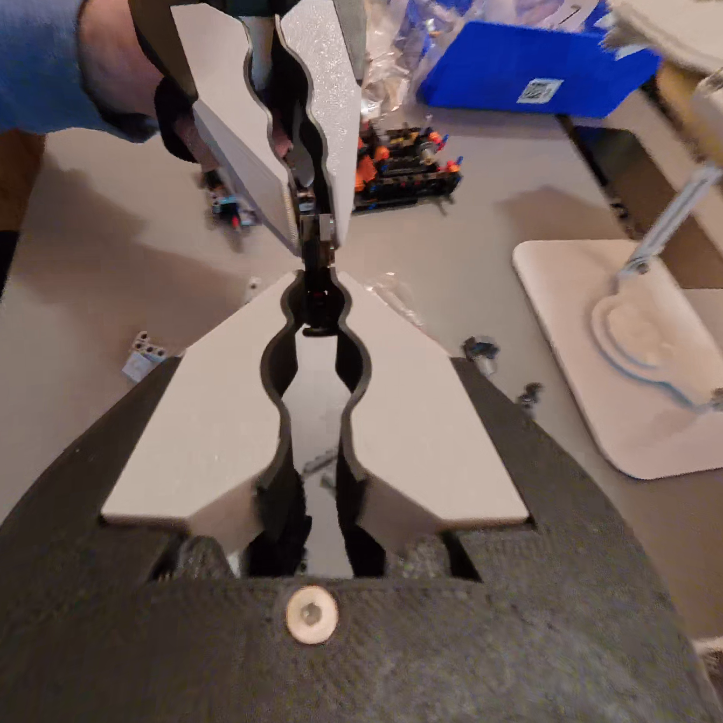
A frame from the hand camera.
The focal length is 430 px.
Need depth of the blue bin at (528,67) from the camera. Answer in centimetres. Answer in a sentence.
In this image, the depth of the blue bin at (528,67) is roughly 47.9 centimetres.

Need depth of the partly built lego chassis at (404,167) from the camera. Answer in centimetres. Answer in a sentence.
In this image, the depth of the partly built lego chassis at (404,167) is roughly 40.4 centimetres.

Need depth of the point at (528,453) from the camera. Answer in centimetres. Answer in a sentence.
In this image, the depth of the point at (528,453) is roughly 7.9 centimetres.

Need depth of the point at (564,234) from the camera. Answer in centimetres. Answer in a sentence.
In this image, the depth of the point at (564,234) is roughly 46.3 centimetres.

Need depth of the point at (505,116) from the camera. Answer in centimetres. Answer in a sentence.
In this image, the depth of the point at (505,116) is roughly 53.5 centimetres.

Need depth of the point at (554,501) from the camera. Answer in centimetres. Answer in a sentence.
In this image, the depth of the point at (554,501) is roughly 7.3 centimetres.

